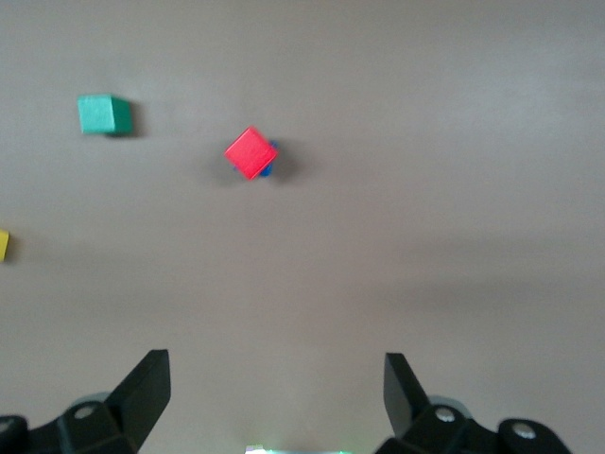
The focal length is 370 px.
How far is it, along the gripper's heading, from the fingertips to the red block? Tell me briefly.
Around 317 mm to go.

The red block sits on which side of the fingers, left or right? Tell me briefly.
Going by the photo, left.

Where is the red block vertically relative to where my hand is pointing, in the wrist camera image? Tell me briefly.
Approximately 119 mm up.

